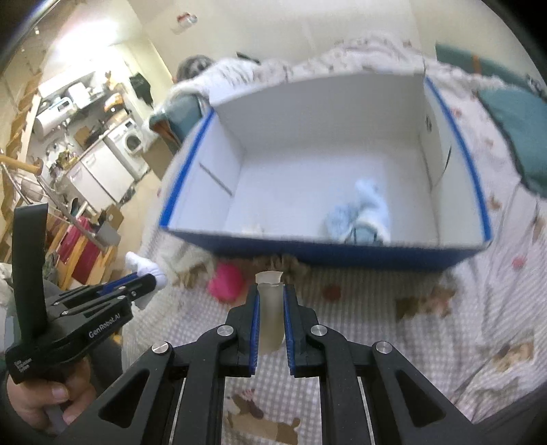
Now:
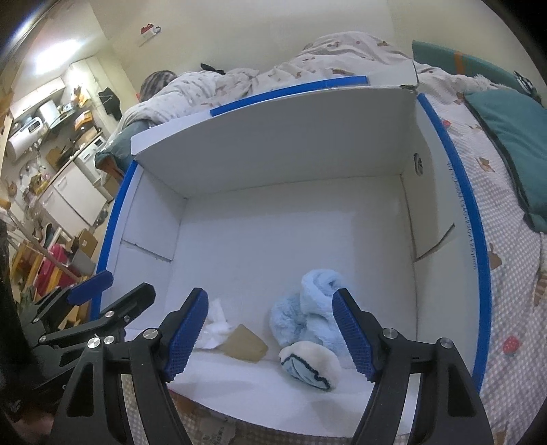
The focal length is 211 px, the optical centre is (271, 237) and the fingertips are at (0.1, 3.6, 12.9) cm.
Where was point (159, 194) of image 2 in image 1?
[227, 139]
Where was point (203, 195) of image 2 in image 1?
[262, 147]
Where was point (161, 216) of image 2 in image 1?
[228, 157]
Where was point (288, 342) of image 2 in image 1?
[344, 231]
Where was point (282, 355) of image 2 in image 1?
[341, 238]
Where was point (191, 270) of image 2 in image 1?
[251, 200]
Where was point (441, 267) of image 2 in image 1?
[448, 182]
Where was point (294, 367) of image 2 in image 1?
[355, 237]
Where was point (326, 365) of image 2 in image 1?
[380, 230]
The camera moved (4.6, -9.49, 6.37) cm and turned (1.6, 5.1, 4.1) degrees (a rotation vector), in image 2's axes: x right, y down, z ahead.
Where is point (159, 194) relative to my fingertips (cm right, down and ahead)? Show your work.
Same point in image 1: (227, 139)
Lens distortion: too large to triangulate
Depth ≈ 27.7 cm
Right of the camera ≈ -16.7 cm
Down from the camera ≈ -6.4 cm
From the fingertips = (right, down, depth) - fingertips = (-16.7, -6.4, 27.7) - (0.1, 3.6, 12.9) = (-16.8, -10.0, 14.8) cm
Between the fingers? no
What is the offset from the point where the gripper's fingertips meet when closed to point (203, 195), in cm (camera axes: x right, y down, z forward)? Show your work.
Same point in image 1: (262, 147)
Lens distortion: too large to triangulate
Depth ≈ 31.7 cm
Right of the camera ≈ -10.8 cm
Down from the camera ≈ -6.5 cm
From the fingertips = (right, down, depth) - fingertips = (-10.8, -6.5, 31.7) - (0.1, 3.6, 12.9) = (-10.9, -10.1, 18.8) cm
Between the fingers? no
